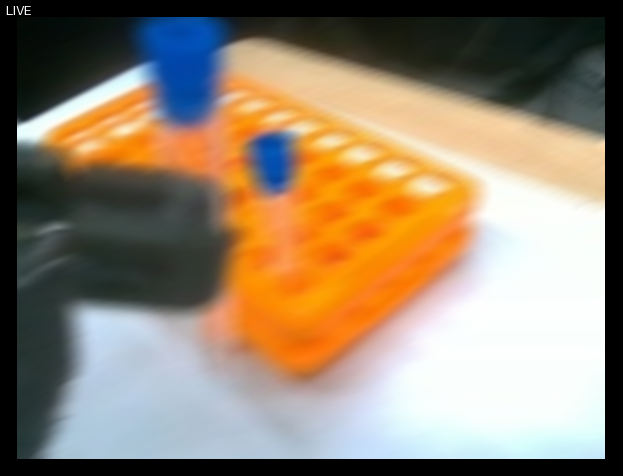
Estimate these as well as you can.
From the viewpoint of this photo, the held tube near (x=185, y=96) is 13.3 centimeters away.
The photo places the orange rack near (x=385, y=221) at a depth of 29.4 centimeters.
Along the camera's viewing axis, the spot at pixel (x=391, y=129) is 48.5 centimeters out.
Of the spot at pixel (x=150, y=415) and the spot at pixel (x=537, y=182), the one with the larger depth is the spot at pixel (x=537, y=182).
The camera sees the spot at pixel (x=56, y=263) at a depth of 7.9 centimeters.
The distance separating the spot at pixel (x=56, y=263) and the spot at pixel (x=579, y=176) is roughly 39.3 centimeters.
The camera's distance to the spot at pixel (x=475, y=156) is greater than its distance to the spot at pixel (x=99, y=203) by 28.9 centimeters.
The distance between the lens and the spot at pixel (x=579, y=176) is 41.4 centimeters.
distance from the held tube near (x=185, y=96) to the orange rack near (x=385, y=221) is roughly 17.2 centimeters
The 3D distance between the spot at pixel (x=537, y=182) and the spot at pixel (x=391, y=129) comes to 12.0 centimeters.
